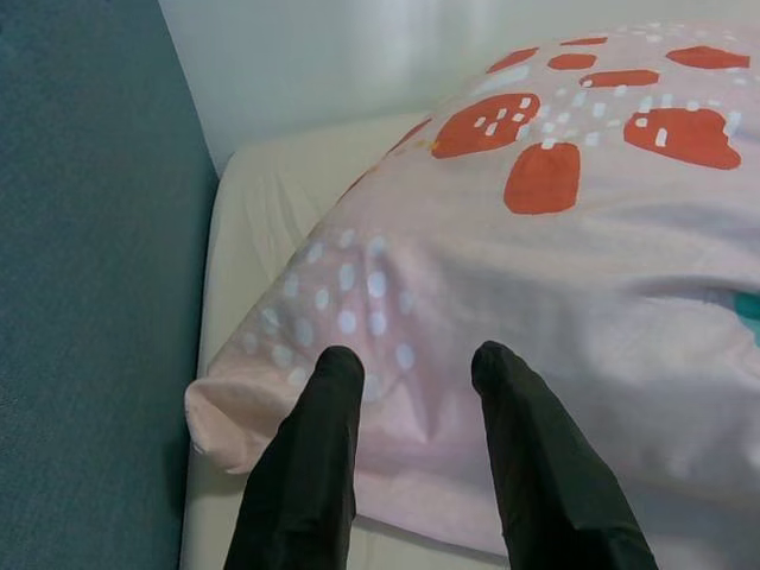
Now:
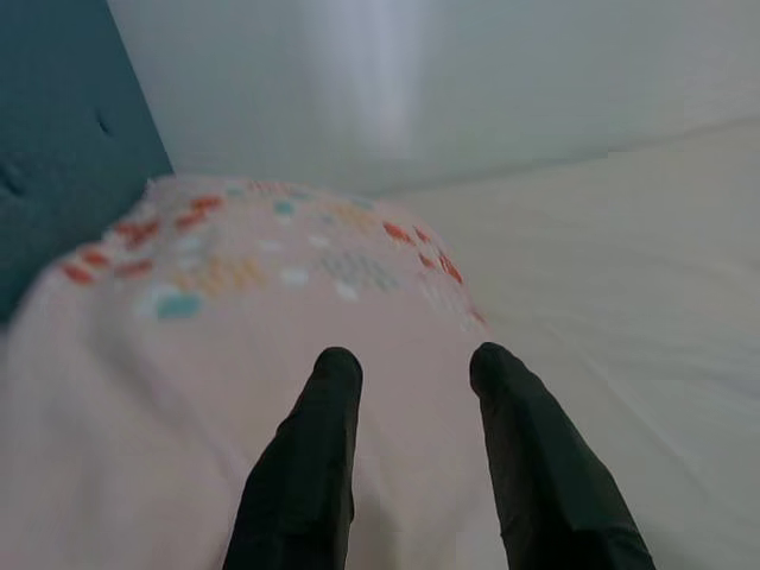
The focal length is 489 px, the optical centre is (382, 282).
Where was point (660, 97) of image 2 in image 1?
out of view
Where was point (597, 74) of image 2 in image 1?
out of view
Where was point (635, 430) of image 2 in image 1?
out of view
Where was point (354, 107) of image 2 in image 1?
out of view
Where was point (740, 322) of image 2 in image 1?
out of view
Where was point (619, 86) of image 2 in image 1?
out of view
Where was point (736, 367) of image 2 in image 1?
out of view
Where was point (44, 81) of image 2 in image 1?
out of view
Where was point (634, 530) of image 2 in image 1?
on the gripper
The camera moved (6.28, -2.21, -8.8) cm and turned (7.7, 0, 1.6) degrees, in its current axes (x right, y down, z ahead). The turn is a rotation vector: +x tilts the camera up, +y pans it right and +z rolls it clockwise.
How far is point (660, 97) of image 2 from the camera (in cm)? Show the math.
In image 1: out of view, so can't triangulate
Depth ≈ 88.1 cm
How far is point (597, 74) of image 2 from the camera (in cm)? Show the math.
In image 1: out of view, so can't triangulate
Depth ≈ 84.0 cm
